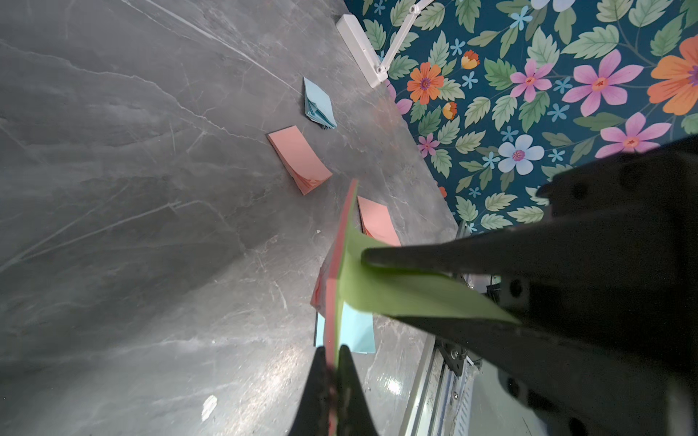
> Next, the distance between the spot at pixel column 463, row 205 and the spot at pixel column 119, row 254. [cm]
about 75.2 cm
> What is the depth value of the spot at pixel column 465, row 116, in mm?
about 615 mm
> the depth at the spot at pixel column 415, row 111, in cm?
about 66.5 cm
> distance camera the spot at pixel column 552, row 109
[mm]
about 532 mm
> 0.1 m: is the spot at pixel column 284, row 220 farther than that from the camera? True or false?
true
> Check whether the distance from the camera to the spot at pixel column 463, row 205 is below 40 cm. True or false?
false
